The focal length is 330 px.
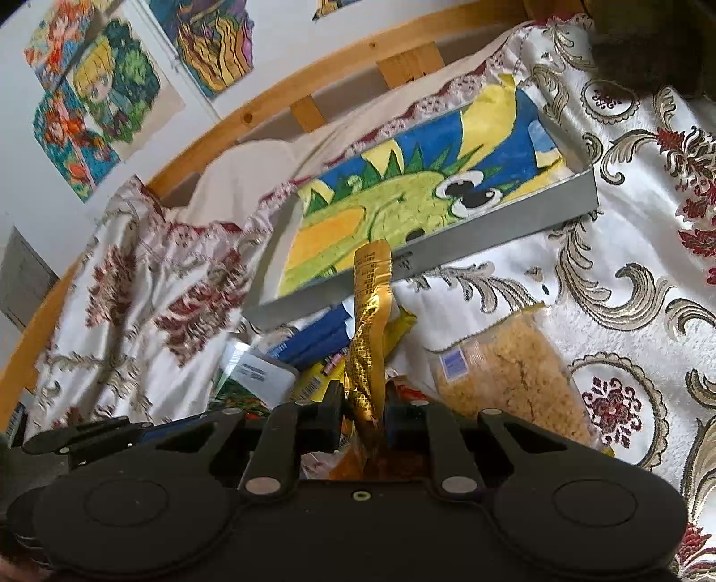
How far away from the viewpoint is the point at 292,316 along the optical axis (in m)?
0.320

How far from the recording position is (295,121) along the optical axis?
56.7 centimetres

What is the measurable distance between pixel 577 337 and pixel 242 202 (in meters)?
0.546

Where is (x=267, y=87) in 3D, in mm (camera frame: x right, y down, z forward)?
(-196, -458, 562)

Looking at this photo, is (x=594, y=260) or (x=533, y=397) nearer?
(x=533, y=397)

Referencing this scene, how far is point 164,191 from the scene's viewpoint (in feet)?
2.174

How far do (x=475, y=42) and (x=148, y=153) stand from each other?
2.516 feet

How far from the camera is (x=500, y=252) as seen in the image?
0.231 meters

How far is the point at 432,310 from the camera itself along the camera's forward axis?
233 millimetres

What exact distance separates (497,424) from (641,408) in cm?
12.0

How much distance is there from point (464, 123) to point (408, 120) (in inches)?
4.04

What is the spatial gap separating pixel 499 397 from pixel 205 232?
0.517 m

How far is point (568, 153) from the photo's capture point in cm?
21.9

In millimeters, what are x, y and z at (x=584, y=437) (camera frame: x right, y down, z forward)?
(107, 61, 127)

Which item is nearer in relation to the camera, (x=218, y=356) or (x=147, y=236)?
(x=218, y=356)

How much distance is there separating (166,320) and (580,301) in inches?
18.22

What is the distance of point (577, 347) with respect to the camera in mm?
169

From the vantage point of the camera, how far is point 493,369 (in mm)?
179

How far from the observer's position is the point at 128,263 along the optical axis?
51.1cm

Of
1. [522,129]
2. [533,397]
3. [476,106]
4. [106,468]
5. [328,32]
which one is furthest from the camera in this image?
[328,32]

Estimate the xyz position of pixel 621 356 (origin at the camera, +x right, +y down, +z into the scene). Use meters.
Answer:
(0.148, 0.027, 0.148)

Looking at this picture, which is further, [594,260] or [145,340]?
[145,340]

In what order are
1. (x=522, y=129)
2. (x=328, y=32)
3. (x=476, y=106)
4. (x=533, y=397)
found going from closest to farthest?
1. (x=533, y=397)
2. (x=522, y=129)
3. (x=476, y=106)
4. (x=328, y=32)
